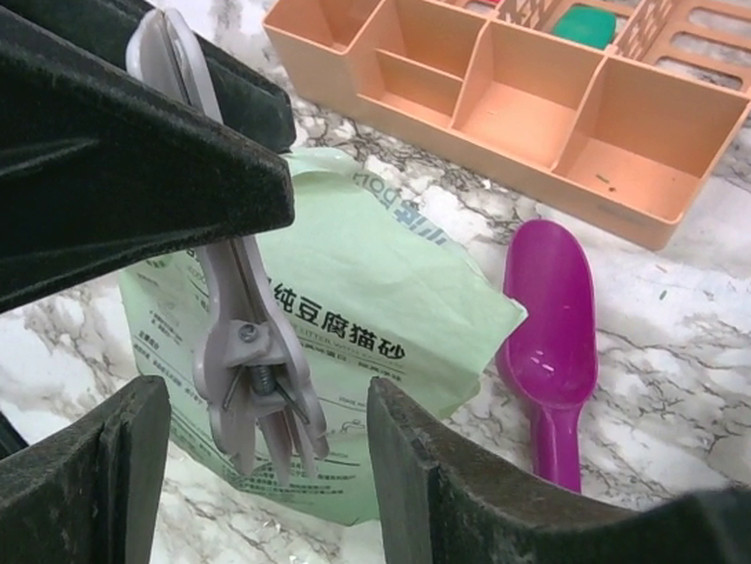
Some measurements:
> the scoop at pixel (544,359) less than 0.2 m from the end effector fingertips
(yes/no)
no
